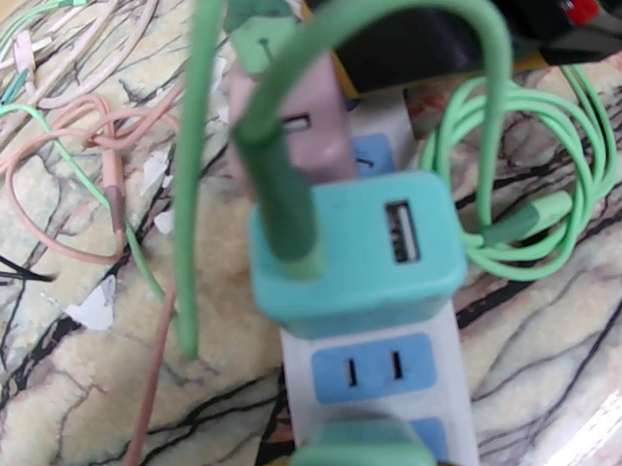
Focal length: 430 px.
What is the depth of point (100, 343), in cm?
15.3
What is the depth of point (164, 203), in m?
0.167
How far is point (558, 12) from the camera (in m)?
0.064
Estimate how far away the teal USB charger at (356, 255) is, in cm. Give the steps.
True size ≈ 4.2 cm
Opposite edges: (251, 272), (460, 239)
Size in the image = √((460 − 251)² + (272 − 239)²) = 212 px
Distance from the camera = focal length × true size ÷ size in the image = 430 × 4.2 ÷ 212 = 8.5 cm
